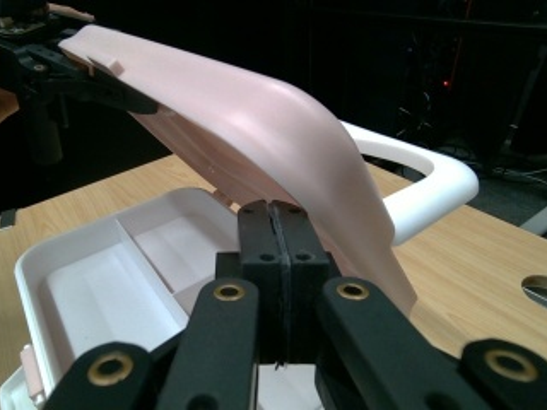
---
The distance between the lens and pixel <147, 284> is 26.2cm.
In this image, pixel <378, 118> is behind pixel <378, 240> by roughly 164.5cm.
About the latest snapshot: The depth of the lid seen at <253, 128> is 9.6cm.
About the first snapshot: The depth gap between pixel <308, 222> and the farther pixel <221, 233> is 21.4cm.
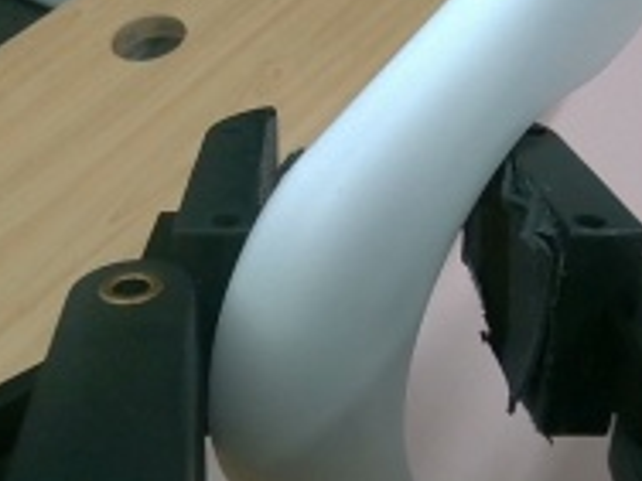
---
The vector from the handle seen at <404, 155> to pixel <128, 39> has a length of 44.0cm.
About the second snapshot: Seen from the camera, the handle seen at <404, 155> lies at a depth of 8.7cm.
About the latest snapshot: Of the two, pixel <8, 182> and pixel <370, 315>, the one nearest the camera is pixel <370, 315>.
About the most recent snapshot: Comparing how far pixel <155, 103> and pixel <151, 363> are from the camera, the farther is pixel <155, 103>.
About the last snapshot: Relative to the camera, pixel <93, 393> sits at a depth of 6.4cm.
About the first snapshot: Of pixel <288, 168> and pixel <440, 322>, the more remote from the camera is pixel <440, 322>.
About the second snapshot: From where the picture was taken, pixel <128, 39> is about 48.6cm away.
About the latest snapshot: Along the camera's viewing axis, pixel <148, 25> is 49.4cm out.
